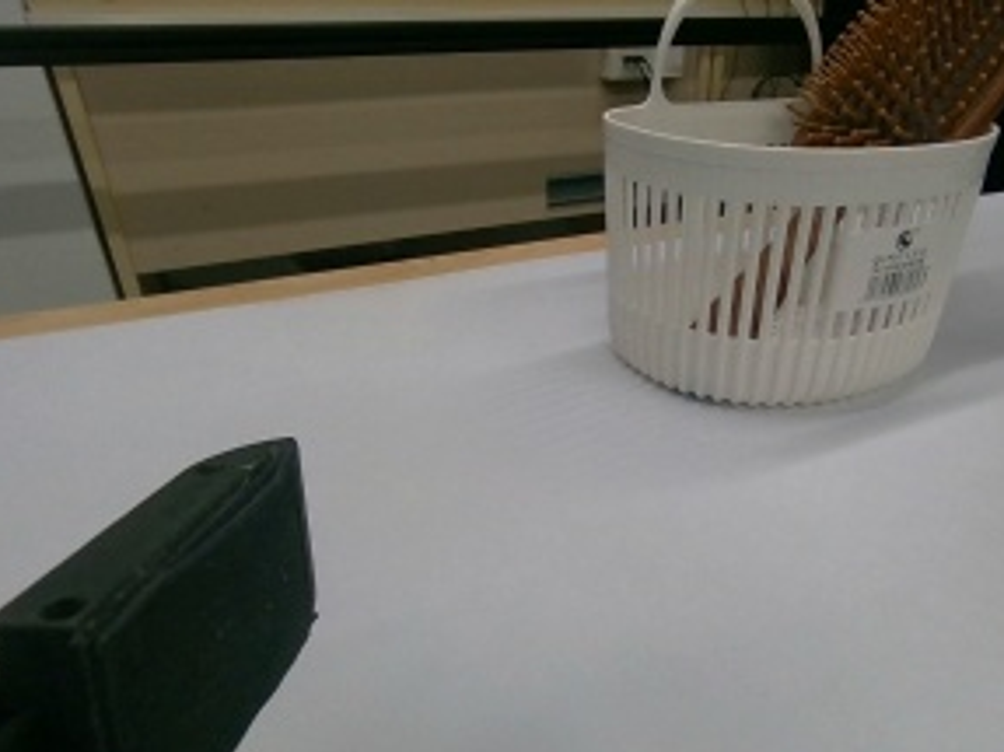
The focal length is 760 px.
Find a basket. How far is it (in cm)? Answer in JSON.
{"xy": [781, 246], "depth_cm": 26.5}
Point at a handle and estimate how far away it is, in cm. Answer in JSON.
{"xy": [659, 99], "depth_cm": 32.2}
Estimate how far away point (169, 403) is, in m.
0.306
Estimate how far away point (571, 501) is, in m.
0.251
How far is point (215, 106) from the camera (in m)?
1.211
